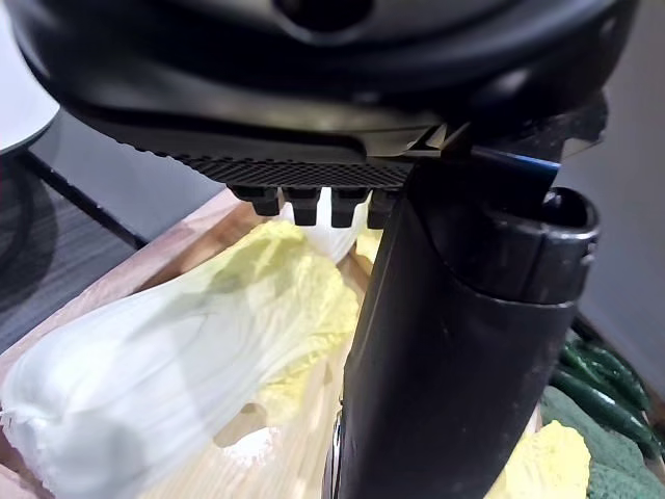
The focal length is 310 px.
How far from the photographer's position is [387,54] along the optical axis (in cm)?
3.8

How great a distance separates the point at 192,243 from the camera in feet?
0.615

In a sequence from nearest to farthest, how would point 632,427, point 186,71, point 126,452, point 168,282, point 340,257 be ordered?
point 186,71 < point 126,452 < point 168,282 < point 340,257 < point 632,427

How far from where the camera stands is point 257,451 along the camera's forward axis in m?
0.228

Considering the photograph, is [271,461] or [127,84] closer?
[127,84]

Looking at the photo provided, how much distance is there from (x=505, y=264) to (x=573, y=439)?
306 mm

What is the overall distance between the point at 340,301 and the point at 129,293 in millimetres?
124

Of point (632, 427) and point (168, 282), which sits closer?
point (168, 282)

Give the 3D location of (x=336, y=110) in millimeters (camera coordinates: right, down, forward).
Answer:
(-1, -22, 45)

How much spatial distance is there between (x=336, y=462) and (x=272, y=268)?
128 mm

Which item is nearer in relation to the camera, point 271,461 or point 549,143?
point 549,143

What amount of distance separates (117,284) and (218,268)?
0.049 meters

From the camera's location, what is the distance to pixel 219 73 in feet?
0.131

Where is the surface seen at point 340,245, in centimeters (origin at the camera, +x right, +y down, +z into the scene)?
(-0.3, -1.7, 25.6)

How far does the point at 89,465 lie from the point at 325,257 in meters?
0.171

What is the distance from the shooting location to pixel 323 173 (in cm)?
7.5

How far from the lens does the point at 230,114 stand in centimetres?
4.6

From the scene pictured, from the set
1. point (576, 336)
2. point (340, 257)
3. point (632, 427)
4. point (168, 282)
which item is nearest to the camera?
point (168, 282)

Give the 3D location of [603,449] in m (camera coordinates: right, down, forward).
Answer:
(0.311, 0.219, 0.368)

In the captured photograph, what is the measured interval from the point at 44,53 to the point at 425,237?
5.7 centimetres

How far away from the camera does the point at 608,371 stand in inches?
19.61

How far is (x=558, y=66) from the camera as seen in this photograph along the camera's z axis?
0.039m

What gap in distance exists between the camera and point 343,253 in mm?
265
